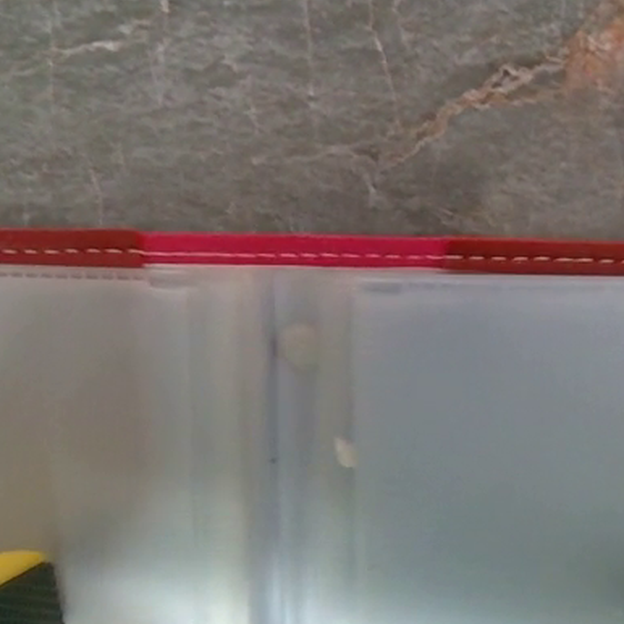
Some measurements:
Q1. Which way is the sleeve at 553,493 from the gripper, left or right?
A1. Confirmed: right.

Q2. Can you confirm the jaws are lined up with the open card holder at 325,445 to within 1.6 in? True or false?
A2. true

